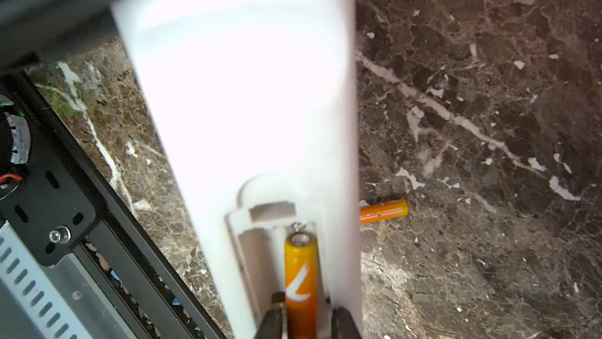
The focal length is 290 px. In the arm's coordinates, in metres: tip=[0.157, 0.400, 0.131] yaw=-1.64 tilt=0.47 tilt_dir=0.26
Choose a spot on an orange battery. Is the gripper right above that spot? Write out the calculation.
Orange battery: pixel (300, 244)
Going straight down, the gripper lands at: (301, 325)
Offset right in the picture ~ 0.001 m
Offset up in the picture ~ 0.027 m
Picture right, in the arm's axes = (cos(yaw), sin(yaw)) = (cos(-1.64), sin(-1.64)) = (-0.069, -0.998)
Picture up, in the arm's axes = (-sin(yaw), cos(yaw)) = (0.998, -0.069)
Move = offset right * picture right + offset up * picture up = 0.001 * (-0.069, -0.998) + 0.027 * (0.998, -0.069) = (0.027, -0.003) m
Target = tip + move = (0.157, 0.400) + (0.027, -0.003) = (0.184, 0.397) m
Distance to move = sqrt(0.027**2 + (-0.003)**2) = 0.027 m
Lined up (within 0.02 m)? 0.027 >= 0.02, so no
